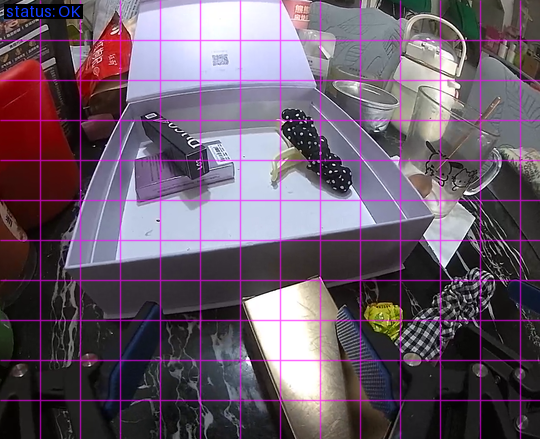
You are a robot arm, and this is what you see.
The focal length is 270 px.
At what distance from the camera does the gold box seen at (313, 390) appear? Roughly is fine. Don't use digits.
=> four inches
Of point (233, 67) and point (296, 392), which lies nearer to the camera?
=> point (296, 392)
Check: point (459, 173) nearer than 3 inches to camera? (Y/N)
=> N
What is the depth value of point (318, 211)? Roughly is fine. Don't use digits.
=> nine inches
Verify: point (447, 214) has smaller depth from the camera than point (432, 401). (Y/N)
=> N
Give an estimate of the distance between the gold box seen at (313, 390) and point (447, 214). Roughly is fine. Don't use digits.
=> nine inches
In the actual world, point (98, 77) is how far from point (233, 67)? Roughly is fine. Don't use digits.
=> seven inches
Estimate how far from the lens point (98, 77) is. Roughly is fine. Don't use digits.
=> ten inches
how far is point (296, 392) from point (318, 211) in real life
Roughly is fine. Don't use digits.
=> six inches
